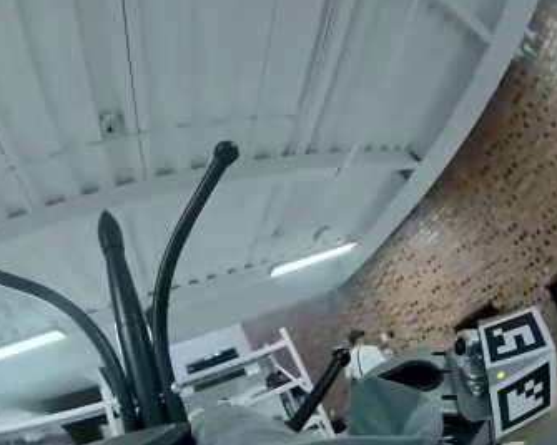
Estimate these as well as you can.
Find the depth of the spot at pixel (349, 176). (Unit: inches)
Close to 107.1 inches.
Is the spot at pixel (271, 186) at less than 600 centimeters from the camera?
yes
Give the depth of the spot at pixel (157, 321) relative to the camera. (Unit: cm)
Around 17.4 centimeters.
